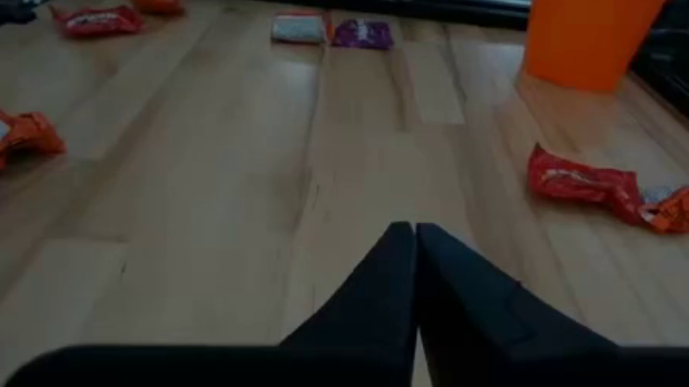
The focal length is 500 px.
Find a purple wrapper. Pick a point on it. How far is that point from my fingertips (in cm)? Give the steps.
Where the fingertips would meet: at (418, 244), depth ≈ 10.9 cm
Purple wrapper: at (359, 33), depth ≈ 59.9 cm
Ahead = object depth − fingertip depth = 59.9 − 10.9 = 49.0 cm
Right of the fingertips ≈ -2.2 cm
Down from the fingertips ≈ -16.7 cm
Distance = √(ahead² + right² + down²) = √(49.0² + (-2.2)² + (-16.7)²) = 51.8 cm
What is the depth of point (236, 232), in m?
0.30
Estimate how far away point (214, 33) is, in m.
0.57
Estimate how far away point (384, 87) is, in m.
0.50
